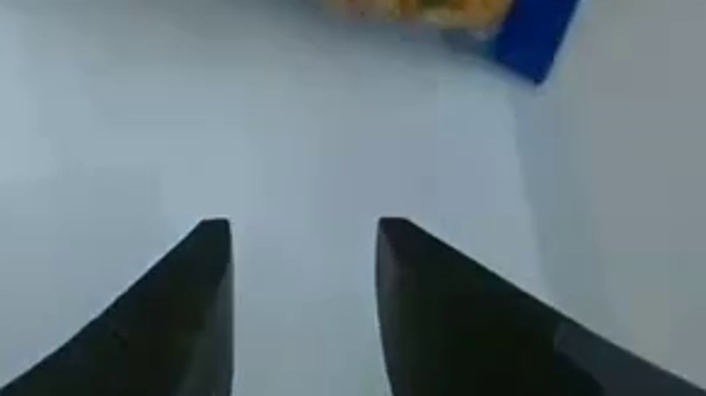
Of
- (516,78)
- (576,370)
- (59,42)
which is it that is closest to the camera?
(576,370)

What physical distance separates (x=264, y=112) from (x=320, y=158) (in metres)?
0.013

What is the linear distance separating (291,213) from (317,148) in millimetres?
13

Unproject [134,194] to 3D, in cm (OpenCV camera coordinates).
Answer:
(-3.8, -0.1, 13.3)

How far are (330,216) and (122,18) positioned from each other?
0.052 metres

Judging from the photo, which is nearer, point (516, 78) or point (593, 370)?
point (593, 370)

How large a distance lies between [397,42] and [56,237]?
73 mm

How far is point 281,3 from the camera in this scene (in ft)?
0.477

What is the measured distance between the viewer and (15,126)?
0.414 feet

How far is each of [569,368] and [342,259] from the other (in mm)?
78

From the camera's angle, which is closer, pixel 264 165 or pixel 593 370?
pixel 593 370

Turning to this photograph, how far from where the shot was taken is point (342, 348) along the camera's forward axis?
144 millimetres

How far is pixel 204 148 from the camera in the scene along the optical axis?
0.138 meters

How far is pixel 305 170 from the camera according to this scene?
0.144 metres

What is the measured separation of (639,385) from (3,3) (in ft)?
0.369

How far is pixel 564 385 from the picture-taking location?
67mm

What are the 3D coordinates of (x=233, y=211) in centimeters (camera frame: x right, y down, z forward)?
(-2.1, 0.2, 13.9)

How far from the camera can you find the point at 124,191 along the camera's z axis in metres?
0.132

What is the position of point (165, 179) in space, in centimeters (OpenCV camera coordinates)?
(-3.3, -0.3, 13.5)

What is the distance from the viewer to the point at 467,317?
0.080 meters

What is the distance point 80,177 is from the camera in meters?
0.129

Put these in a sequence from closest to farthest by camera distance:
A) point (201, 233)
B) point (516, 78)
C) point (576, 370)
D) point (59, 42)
point (576, 370) → point (201, 233) → point (59, 42) → point (516, 78)

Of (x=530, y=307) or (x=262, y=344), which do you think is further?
(x=262, y=344)
